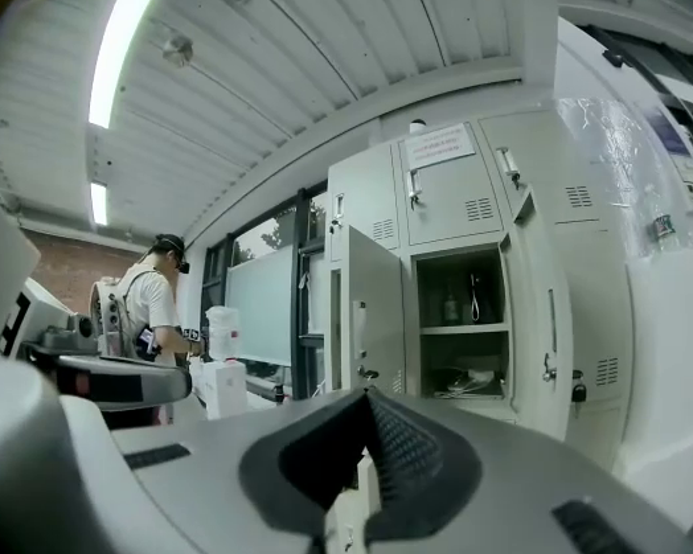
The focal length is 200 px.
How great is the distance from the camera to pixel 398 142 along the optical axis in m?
0.660

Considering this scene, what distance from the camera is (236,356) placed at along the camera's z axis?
5.250ft

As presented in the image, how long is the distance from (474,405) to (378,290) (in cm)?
38.6

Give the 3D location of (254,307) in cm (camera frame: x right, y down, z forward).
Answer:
(-112.6, 35.9, 234.1)

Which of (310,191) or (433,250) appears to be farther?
(310,191)

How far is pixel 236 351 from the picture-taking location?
1.605 metres

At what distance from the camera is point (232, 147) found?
1790 millimetres

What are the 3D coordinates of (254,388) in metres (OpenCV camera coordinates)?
(-1.140, 1.319, 2.131)

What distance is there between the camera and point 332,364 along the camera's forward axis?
65.0 cm

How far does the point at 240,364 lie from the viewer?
1572 mm

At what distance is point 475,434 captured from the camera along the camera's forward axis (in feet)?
0.151

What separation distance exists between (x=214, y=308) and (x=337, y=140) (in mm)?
1769

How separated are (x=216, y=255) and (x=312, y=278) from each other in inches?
103.91

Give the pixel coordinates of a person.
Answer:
(154,303)

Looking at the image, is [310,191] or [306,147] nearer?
[306,147]

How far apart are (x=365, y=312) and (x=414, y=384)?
0.918ft

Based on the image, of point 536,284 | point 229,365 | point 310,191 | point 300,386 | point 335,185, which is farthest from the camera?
point 310,191

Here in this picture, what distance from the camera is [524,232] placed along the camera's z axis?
28.3cm
